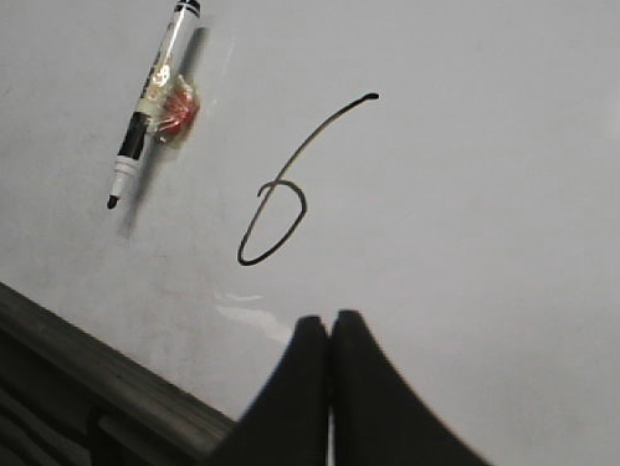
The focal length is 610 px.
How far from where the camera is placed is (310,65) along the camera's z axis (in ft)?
1.12

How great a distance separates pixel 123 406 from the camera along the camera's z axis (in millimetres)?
334

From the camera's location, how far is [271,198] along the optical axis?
0.33 meters

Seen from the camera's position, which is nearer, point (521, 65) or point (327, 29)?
point (521, 65)

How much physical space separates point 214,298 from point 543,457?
0.18m

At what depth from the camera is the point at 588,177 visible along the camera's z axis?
0.803ft

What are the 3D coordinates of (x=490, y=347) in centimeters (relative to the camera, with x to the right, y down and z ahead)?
(7.3, 4.6, 24.7)

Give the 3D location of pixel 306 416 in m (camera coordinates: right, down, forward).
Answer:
(0.000, 0.024, 0.080)

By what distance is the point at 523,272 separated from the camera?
0.812 feet

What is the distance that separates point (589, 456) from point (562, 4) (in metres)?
0.19

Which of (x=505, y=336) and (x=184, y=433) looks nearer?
(x=505, y=336)

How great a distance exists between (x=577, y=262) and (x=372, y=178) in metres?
0.10

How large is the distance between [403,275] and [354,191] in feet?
0.17

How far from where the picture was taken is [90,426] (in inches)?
14.78

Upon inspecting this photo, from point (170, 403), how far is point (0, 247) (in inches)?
8.17

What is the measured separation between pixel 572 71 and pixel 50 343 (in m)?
0.32

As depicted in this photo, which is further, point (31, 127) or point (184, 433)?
point (31, 127)

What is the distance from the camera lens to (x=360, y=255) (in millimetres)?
290

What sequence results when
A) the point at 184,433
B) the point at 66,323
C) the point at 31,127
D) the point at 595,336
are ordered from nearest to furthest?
the point at 595,336 → the point at 184,433 → the point at 66,323 → the point at 31,127

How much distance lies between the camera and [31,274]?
0.41 metres

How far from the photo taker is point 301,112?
33.5cm

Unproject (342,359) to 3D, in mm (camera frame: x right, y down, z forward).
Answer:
(5, 19, 95)

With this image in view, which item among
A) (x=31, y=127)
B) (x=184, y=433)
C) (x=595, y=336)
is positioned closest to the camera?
(x=595, y=336)
